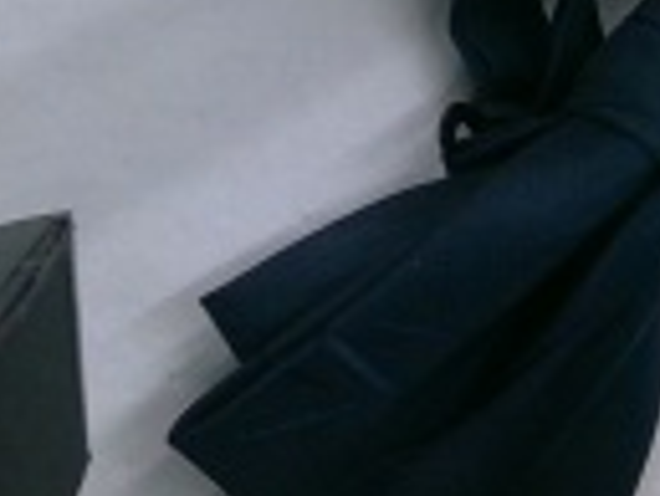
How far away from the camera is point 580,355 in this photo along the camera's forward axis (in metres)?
0.113

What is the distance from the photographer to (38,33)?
123mm

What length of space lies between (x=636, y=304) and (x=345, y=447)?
0.033m

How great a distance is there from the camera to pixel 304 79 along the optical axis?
0.130 m

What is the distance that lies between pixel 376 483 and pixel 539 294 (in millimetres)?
25

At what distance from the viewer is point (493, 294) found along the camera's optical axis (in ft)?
0.360

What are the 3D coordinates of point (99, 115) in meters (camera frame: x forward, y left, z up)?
(0.123, 0.026, 0.015)

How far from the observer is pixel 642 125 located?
11.1 centimetres

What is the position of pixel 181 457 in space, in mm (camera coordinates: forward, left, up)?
(115, 15, -22)

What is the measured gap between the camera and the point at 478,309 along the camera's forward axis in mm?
110

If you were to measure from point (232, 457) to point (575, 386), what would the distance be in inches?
1.39

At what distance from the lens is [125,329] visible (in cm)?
11.7

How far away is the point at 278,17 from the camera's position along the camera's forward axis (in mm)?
131

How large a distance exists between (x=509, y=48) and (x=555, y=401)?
44mm
